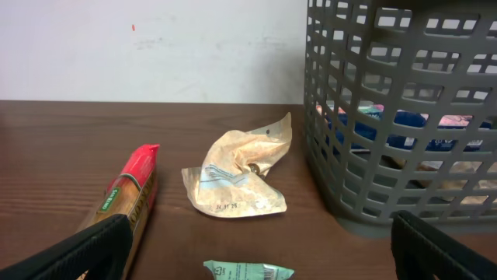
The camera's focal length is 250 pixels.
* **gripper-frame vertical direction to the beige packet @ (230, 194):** down
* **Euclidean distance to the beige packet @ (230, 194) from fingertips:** 20.8 cm
